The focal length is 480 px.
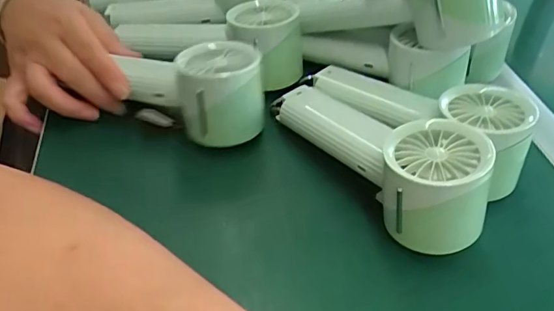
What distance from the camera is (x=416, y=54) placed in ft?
1.233

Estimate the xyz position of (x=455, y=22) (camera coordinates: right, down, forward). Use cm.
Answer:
(12.3, -9.2, 33.4)

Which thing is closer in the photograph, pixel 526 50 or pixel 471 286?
pixel 471 286

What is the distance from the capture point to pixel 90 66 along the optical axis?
38.3 centimetres

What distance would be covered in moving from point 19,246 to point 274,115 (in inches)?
8.67

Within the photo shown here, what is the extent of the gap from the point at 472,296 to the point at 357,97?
0.163 meters

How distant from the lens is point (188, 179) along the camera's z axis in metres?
0.399

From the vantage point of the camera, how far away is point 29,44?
384 millimetres

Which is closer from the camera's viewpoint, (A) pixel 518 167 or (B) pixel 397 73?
(A) pixel 518 167

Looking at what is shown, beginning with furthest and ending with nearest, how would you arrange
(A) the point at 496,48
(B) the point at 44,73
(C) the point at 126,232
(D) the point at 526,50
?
(D) the point at 526,50 > (A) the point at 496,48 > (B) the point at 44,73 > (C) the point at 126,232

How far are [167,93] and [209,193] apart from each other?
0.093m

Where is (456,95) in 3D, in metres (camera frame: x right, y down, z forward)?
(0.127, -0.042, 0.343)

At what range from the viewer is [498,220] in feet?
1.093

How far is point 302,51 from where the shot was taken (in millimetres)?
425

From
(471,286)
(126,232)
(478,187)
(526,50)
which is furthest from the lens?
(526,50)

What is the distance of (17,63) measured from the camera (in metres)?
0.392

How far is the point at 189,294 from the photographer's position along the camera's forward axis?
0.211 meters

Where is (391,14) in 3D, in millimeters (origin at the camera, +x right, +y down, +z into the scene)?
(93, -115, 394)

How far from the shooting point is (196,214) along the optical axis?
42.6 cm

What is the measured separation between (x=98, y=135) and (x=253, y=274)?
175mm

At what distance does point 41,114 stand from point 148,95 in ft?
0.297

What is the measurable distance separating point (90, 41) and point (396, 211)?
0.868 ft
